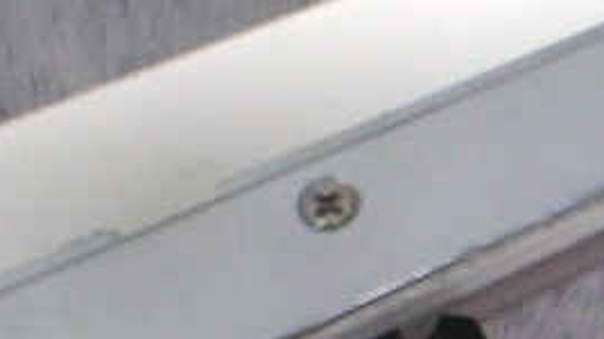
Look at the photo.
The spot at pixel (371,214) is 3.3 in above the work surface.
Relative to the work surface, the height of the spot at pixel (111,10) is 0.0 in.
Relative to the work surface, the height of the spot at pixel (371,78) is 3.0 in.
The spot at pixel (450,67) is 3.0 in above the work surface.
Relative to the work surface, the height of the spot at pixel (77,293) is 3.2 in.
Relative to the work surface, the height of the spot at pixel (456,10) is 2.9 in.
